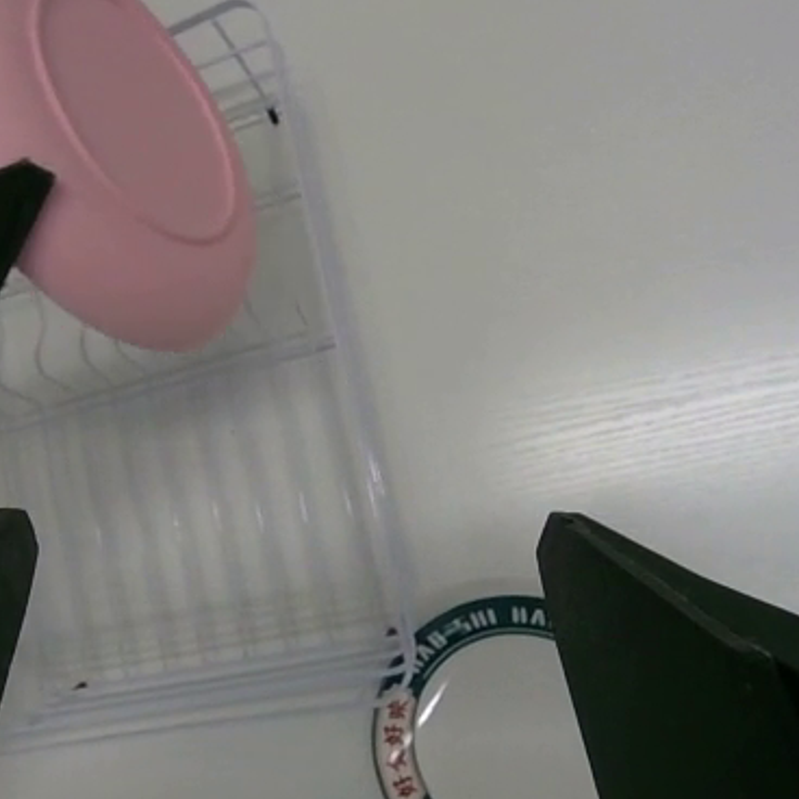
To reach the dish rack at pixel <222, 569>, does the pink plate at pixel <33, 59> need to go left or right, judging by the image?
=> right
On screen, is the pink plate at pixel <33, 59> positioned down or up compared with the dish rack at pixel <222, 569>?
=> up
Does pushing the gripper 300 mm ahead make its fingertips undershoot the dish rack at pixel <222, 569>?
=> No.
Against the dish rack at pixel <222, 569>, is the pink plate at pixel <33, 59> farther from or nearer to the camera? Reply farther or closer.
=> closer
